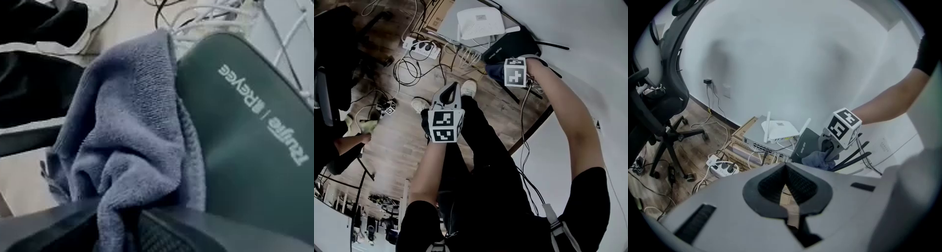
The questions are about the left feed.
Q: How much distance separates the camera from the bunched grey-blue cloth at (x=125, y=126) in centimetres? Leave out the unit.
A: 10.2
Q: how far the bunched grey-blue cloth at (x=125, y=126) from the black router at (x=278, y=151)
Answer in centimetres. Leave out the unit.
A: 8.5
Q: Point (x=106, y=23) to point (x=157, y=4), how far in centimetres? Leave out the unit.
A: 21.6
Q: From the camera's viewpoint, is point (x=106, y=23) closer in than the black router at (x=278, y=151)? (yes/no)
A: no
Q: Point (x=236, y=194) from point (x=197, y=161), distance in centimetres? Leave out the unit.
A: 2.9
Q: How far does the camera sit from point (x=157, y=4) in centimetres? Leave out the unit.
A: 57.6
